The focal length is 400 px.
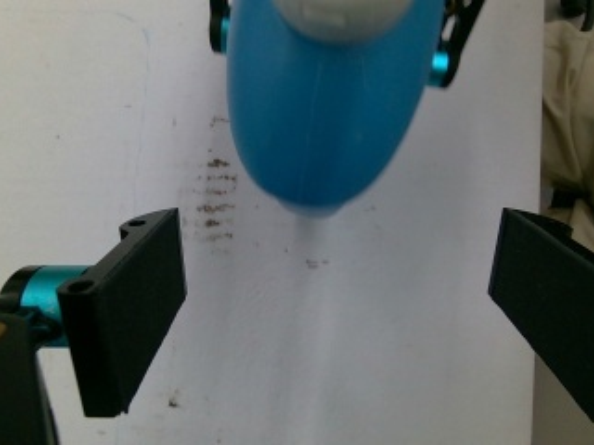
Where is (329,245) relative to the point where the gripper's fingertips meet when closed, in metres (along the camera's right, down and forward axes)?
(0.013, 0.010, 0.184)

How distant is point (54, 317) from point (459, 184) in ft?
0.911

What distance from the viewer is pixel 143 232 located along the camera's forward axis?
0.090 meters

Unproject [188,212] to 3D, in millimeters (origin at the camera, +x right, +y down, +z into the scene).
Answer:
(-82, -8, 306)

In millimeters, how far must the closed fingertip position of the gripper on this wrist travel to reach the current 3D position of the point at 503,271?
44

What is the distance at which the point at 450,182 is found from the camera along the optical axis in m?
0.295

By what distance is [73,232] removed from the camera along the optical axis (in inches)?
12.22

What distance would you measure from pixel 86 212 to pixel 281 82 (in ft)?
0.879

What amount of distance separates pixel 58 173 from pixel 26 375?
0.304m

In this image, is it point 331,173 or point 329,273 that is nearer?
point 331,173

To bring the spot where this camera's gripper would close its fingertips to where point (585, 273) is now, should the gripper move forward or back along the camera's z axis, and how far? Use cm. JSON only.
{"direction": "back", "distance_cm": 4.0}

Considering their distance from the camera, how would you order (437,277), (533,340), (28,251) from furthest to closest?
(28,251) → (437,277) → (533,340)

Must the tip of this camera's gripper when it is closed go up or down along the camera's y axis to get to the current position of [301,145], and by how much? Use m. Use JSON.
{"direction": "up", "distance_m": 0.027}

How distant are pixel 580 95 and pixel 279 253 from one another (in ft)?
1.173

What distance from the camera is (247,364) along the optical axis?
0.295m

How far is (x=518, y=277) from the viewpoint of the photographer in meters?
0.094

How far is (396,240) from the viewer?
0.295m

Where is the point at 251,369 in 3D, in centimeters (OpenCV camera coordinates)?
(-3.3, 10.8, 29.4)

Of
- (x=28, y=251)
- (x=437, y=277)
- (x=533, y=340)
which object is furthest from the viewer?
(x=28, y=251)

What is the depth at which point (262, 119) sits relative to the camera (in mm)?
103

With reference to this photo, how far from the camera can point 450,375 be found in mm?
286

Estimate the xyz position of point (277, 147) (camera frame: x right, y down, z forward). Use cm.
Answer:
(-0.5, -2.0, 10.6)

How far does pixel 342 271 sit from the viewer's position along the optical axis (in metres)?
0.295

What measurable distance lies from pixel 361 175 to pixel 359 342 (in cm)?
20.9

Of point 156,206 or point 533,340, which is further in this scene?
point 156,206

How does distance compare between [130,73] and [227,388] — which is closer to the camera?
[227,388]

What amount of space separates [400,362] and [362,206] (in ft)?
0.380
